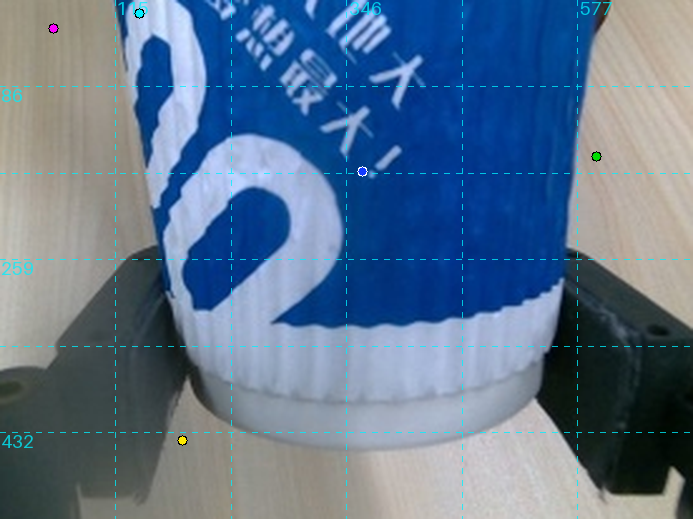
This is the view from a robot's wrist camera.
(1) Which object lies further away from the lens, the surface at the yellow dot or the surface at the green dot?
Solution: surface at the green dot
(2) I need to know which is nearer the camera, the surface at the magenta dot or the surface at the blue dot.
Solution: surface at the blue dot
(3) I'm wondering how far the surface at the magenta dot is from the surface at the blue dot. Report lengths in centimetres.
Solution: 26.6
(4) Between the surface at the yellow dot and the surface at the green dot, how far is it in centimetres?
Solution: 19.7
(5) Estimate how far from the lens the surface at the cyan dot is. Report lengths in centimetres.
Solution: 5.8
